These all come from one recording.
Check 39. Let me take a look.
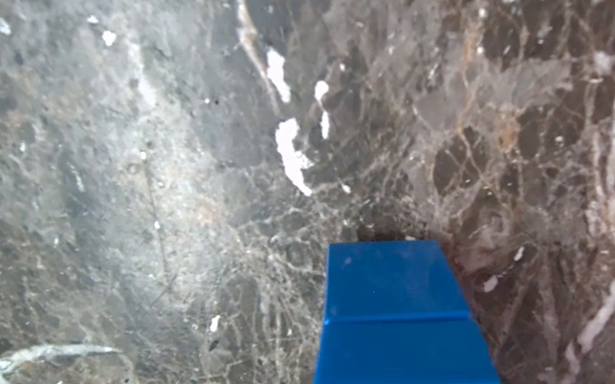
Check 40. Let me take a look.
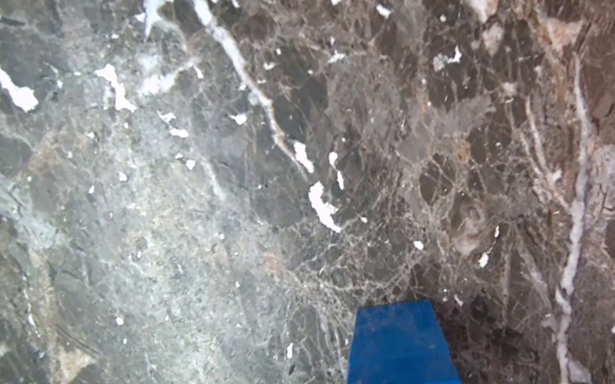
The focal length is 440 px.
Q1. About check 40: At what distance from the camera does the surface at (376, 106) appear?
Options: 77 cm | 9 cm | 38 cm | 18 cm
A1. 18 cm

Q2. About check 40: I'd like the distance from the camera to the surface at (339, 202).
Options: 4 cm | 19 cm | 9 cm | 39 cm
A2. 19 cm

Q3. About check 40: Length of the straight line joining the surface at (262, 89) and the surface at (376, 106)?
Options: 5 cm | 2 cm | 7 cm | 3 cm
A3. 5 cm

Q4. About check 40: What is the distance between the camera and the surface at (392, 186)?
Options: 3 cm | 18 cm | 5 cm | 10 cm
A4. 18 cm

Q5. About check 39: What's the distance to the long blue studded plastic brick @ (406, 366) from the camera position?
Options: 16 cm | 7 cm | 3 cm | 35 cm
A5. 7 cm

